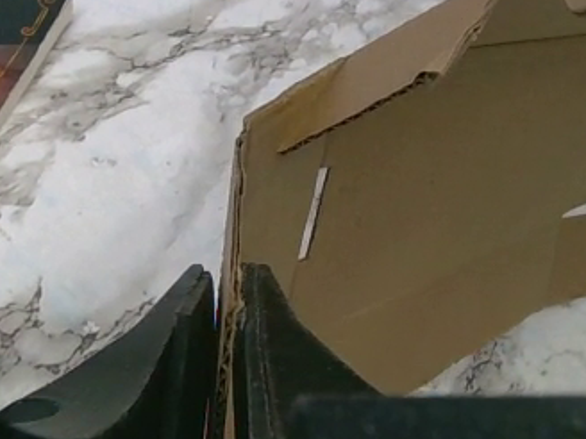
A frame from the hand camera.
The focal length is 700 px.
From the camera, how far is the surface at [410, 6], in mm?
486 mm

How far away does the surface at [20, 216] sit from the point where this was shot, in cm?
31 cm

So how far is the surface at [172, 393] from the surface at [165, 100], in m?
0.30 m

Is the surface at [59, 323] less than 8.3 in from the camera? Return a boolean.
False

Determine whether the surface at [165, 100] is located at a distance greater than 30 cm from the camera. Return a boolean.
True

